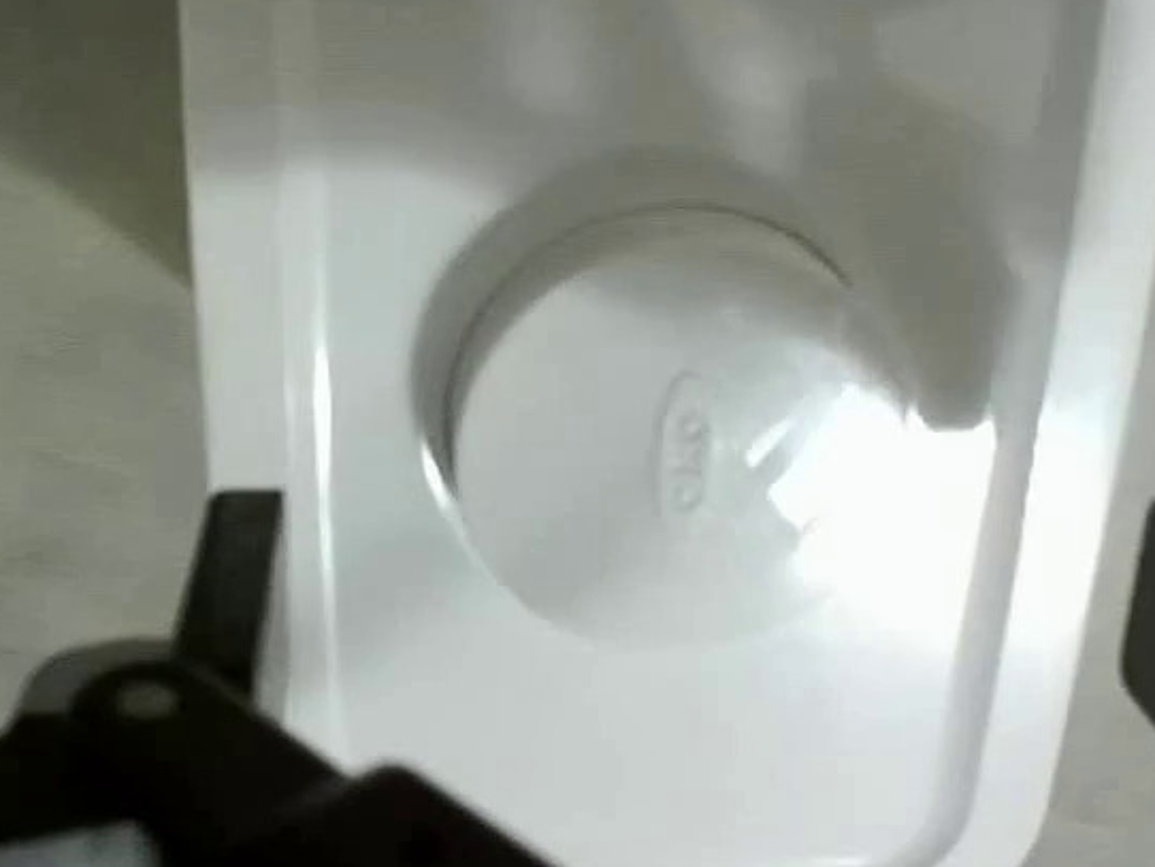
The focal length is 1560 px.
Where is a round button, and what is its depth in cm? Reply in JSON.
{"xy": [670, 356], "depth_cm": 17.5}
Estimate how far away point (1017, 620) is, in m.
0.192
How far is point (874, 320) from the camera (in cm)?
17.6
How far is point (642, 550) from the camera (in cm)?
18.3
